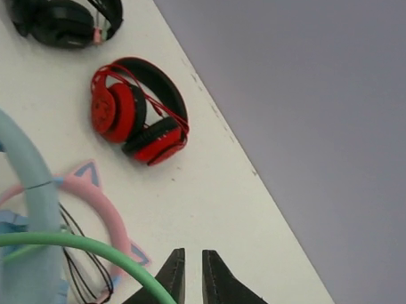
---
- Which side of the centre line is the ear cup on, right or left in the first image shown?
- left
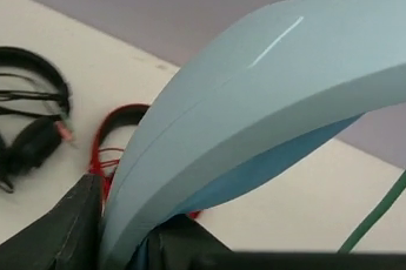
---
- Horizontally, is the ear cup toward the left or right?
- left
